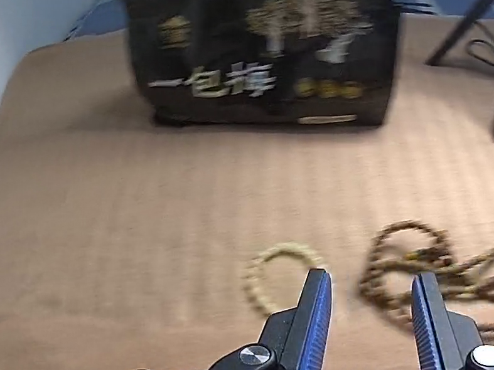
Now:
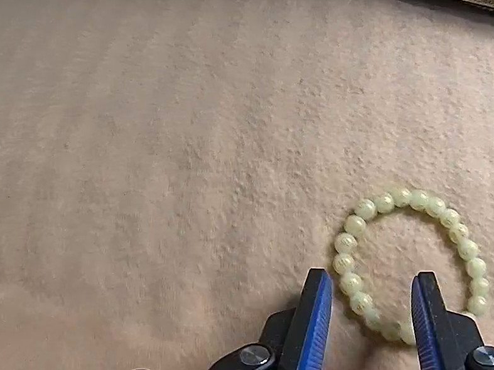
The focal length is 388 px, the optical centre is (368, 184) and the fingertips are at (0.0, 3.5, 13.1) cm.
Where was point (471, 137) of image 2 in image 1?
[323, 208]
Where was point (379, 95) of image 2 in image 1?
[268, 195]
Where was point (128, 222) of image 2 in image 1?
[146, 276]
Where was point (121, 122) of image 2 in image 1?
[137, 230]
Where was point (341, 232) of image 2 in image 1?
[250, 268]
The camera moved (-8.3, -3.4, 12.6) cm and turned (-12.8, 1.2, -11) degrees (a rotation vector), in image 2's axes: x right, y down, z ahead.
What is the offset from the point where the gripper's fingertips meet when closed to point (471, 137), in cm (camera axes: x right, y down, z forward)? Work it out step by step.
Same point in image 1: (323, 208)
Lens distortion: small
With the camera's turn undone = (323, 208) rotated by (12.8, -1.2, 11) degrees = (319, 111)
Shift in x = 319 - 471 = -152 px
Pixels from centre = 319 - 368 = -49 px
Depth = (focal length * move right - pixels from centre * move ahead) / shift = (388 * (-8.3) - (-49) * 12.6) / (-152) = (-3220.4 - (-617.4)) / (-152) = -2603 / (-152) = 17.1 cm
Right of the camera = (x - centre x) * depth / focal length = (471 - 368) * 17.1 / 388 = 4.5 cm
Down from the camera = (y - centre y) * depth / focal length = (137 - 184) * 17.1 / 388 = -2.1 cm
Offset = (right, down, depth) - fingertips = (4.5, -2.1, 17.1) - (0.0, 3.5, 13.1) = (4.5, -5.6, 4.0) cm
Between the fingers? no
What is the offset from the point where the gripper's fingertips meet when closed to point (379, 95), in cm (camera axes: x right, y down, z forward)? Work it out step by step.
Same point in image 1: (268, 195)
Lens distortion: small
With the camera's turn undone = (268, 195) rotated by (12.8, -1.2, 11) degrees = (265, 87)
Shift in x = 265 - 379 = -114 px
Pixels from centre = 265 - 368 = -103 px
Depth = (focal length * move right - pixels from centre * move ahead) / shift = (388 * (-8.3) - (-103) * 12.6) / (-114) = (-3220.4 - (-1297.8)) / (-114) = -1922.6 / (-114) = 16.9 cm
Right of the camera = (x - centre x) * depth / focal length = (379 - 368) * 16.9 / 388 = 0.5 cm
Down from the camera = (y - centre y) * depth / focal length = (95 - 184) * 16.9 / 388 = -3.9 cm
Offset = (right, down, depth) - fingertips = (0.5, -3.9, 16.9) - (0.0, 3.5, 13.1) = (0.5, -7.4, 3.8) cm
Between the fingers? no
